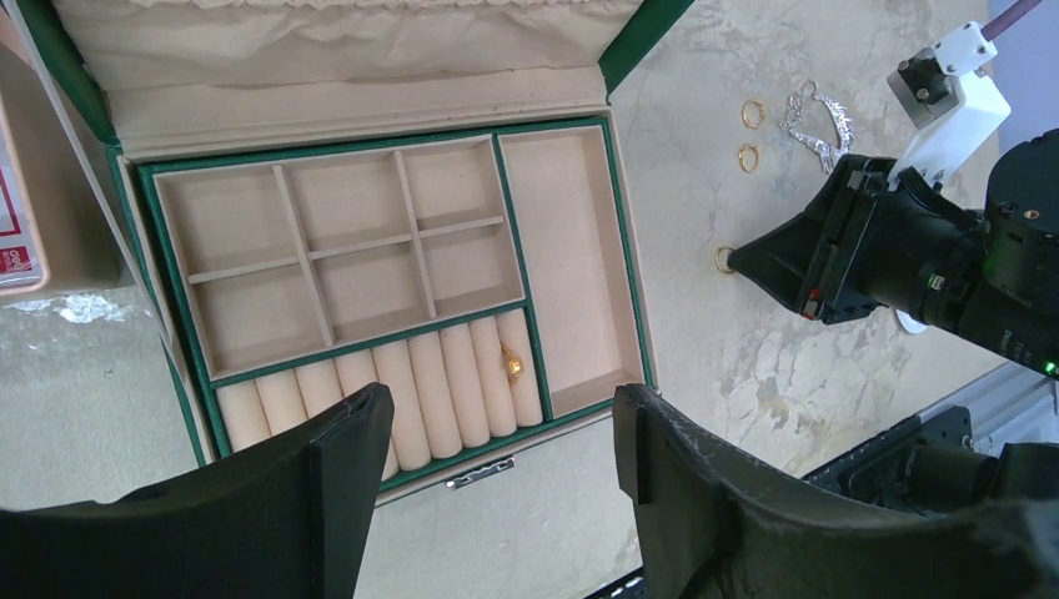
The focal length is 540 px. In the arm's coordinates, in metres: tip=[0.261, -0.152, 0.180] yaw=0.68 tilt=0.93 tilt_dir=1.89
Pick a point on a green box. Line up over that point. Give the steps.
Green box: at (568, 250)
Where the gripper would land: (413, 362)
Gap right in the picture ≈ 0.088 m
Gap up in the picture ≈ 0.058 m
Picture right, in the arm's axes = (cos(yaw), sin(yaw)) = (cos(0.68), sin(0.68)) = (0.778, 0.629)
Picture up, in the arm's axes = (-sin(yaw), cos(yaw)) = (-0.629, 0.778)
Move = gap right × picture right + gap up × picture up = 0.088 × (0.778, 0.629) + 0.058 × (-0.629, 0.778) = (0.032, 0.100) m
New position = tip + move = (0.261, -0.152) + (0.032, 0.100) = (0.293, -0.052) m
Distance to move = √(0.032² + 0.100²) = 0.105 m
Lined up before the move (within 0.02 m)? 0.105 ≥ 0.02, so no
